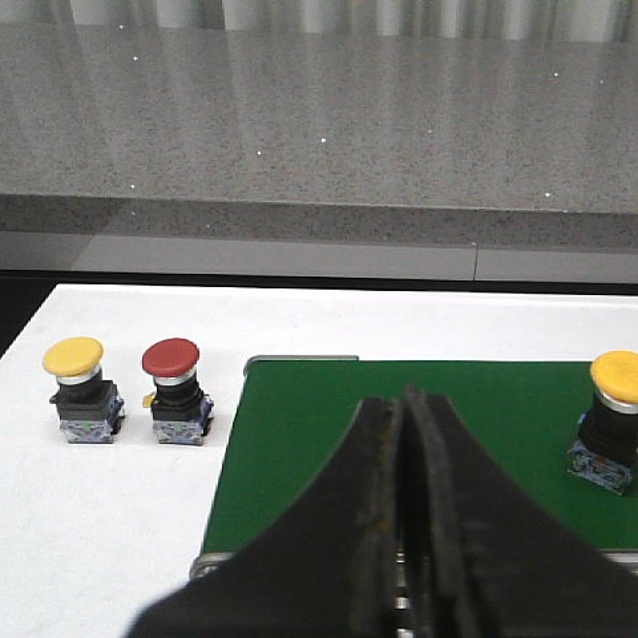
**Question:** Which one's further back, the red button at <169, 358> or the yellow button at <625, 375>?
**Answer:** the red button

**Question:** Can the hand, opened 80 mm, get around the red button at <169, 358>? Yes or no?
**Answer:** yes

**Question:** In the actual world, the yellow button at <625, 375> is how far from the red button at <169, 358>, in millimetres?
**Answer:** 295 mm

